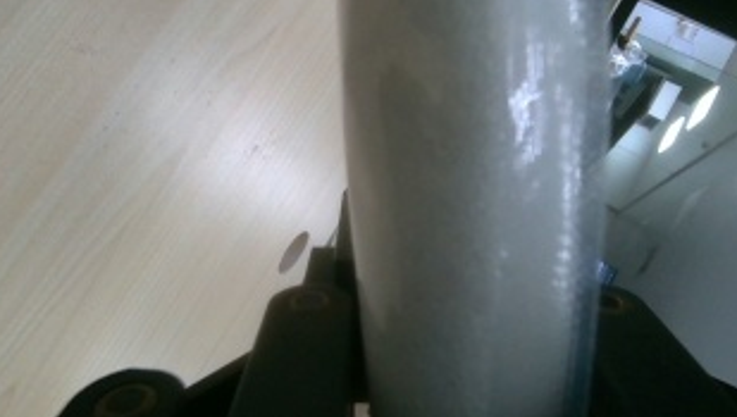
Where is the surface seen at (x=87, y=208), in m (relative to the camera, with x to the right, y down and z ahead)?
(-0.136, 0.000, 0.254)

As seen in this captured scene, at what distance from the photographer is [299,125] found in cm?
40.5

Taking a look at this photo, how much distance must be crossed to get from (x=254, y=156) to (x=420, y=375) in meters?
0.32

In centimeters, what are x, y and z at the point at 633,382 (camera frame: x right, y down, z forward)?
(3.2, 2.1, 6.4)

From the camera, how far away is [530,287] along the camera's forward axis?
6.2cm

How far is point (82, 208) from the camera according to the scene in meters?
0.25

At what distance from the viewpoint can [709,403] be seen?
0.198ft

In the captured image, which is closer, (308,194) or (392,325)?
(392,325)

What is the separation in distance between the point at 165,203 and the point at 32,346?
101 millimetres

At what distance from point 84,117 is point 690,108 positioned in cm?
411.6

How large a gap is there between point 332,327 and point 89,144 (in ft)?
0.66

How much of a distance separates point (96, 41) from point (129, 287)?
0.18 metres

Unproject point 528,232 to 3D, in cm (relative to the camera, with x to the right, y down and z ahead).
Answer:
(1.9, 0.3, 6.0)

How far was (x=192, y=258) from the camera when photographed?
38.4 cm

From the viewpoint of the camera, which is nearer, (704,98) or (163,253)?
(163,253)

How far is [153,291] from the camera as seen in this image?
363 millimetres

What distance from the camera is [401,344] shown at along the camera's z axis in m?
0.07

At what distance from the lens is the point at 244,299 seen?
1.775ft

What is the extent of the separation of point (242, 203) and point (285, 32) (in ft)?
0.47

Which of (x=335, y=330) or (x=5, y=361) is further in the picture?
(x=5, y=361)

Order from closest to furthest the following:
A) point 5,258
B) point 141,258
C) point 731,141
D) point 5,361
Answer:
point 5,258 < point 5,361 < point 141,258 < point 731,141

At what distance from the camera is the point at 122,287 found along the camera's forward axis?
324 millimetres

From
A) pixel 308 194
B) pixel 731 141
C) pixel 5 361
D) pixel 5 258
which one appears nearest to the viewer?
pixel 5 258
